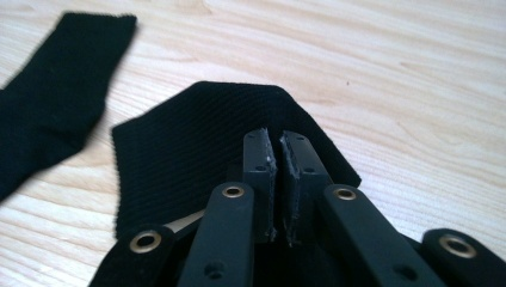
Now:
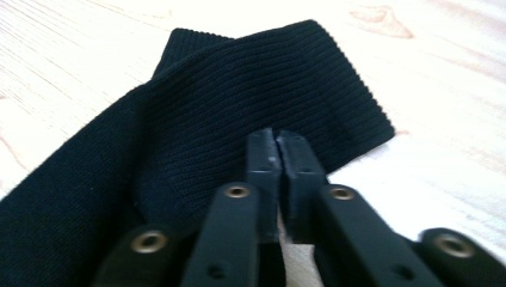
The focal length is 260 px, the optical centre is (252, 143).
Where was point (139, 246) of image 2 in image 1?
on the gripper
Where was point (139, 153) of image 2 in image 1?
[27, 88]
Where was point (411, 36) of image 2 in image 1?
[211, 13]
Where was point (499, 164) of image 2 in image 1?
[245, 67]
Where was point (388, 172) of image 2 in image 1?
[180, 79]
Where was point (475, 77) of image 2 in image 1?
[244, 29]
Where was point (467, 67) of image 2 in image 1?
[240, 25]
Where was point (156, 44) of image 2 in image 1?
[46, 34]
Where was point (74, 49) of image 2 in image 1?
out of view
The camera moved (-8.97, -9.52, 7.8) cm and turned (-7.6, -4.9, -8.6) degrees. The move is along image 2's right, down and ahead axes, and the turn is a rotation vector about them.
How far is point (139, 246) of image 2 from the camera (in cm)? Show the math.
In image 1: it moves with the camera, so can't triangulate
Depth ~ 5.6 cm
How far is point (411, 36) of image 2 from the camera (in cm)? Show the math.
In image 1: (211, 13)
Lens distortion: small
Corrected for the turn = (211, 13) rotated by (7.6, 4.9, 8.6) degrees = (255, -36)
Parallax in x = 255 - 411 = -156 px
Pixels from centre = 255 - 252 = 3 px
Depth = (focal length * move right - pixels from centre * move ahead) / parallax = (260 * (-8.97) - 3 * 7.8) / (-156) = (-2332.2 - 23.4) / (-156) = -2355.6 / (-156) = 15.1 cm
